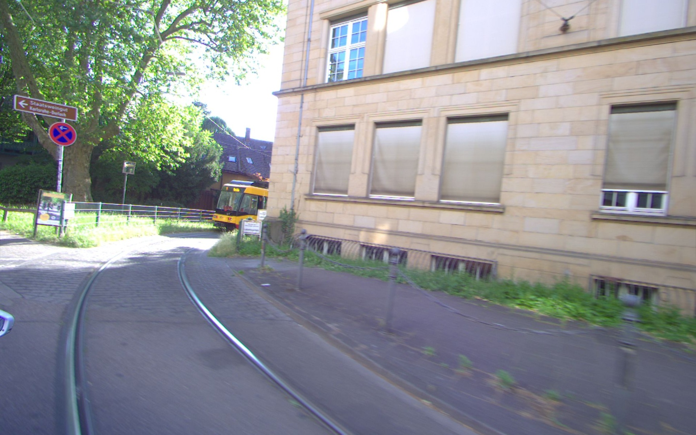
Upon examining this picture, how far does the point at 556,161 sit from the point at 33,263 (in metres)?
11.6

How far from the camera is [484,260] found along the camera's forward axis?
9.98 metres

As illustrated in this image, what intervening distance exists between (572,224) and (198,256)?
998cm

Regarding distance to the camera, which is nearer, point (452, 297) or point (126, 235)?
point (452, 297)

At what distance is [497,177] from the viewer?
10.2 m

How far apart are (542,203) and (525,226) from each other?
0.70 m

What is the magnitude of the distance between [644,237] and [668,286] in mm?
1110

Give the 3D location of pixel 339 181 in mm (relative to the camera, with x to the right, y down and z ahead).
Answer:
(-363, -1621, 13249)

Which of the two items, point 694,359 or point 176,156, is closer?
point 694,359

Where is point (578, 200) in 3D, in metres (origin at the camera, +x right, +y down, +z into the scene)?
(5.67, -0.64, 8.88)

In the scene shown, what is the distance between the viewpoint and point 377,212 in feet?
39.3

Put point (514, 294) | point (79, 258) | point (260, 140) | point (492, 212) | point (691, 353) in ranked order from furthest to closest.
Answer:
point (260, 140) → point (492, 212) → point (79, 258) → point (514, 294) → point (691, 353)

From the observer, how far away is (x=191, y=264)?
8554 millimetres

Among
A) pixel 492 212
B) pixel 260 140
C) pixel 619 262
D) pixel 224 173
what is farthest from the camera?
pixel 260 140

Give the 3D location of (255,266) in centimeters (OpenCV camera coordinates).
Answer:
(-229, 92, 867)

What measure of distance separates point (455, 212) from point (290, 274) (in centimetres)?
541

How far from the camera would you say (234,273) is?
7.64m

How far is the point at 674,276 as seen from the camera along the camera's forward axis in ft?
25.6

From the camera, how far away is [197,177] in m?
26.9

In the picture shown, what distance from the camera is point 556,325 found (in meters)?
5.71

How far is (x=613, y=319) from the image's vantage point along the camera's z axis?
6055 mm

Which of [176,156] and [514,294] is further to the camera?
[176,156]

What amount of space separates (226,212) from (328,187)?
35.5ft
